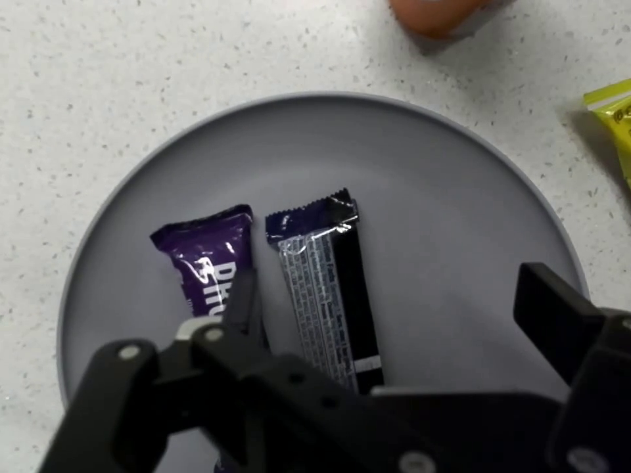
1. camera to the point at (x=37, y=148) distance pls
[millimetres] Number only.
232
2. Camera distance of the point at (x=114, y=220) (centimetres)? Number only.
23.4
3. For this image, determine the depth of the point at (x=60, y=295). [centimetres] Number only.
24.2
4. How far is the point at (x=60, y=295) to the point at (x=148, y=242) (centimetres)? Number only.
5.5
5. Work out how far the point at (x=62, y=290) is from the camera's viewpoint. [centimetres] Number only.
24.2
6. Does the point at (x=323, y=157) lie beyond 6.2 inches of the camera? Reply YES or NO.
YES
